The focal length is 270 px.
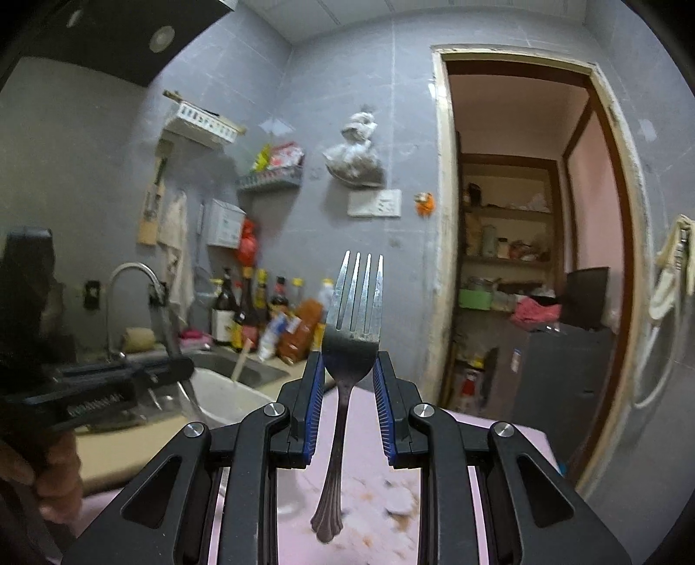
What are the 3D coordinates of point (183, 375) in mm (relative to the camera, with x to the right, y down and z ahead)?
(-117, 62, 162)

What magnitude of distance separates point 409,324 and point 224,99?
3.598 ft

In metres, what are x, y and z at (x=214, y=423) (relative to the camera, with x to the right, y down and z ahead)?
(-0.123, 0.126, 0.208)

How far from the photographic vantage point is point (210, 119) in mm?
649

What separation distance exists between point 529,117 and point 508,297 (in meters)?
1.421

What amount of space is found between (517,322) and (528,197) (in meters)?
1.137

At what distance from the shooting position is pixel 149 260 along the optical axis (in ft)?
2.185

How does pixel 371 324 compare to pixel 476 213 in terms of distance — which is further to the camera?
pixel 476 213

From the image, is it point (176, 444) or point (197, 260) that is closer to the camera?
point (176, 444)

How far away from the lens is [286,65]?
3.362 ft

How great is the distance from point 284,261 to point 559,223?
1.896 m

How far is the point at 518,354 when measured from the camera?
96.9 cm

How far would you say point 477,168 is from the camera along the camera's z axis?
1823mm

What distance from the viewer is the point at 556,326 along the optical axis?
1.113 meters

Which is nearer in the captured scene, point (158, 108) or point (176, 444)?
point (176, 444)

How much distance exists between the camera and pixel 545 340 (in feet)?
2.793

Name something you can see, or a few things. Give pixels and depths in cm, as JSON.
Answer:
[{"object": "fork", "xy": [353, 322], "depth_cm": 12.6}]

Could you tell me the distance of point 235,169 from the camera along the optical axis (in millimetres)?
928
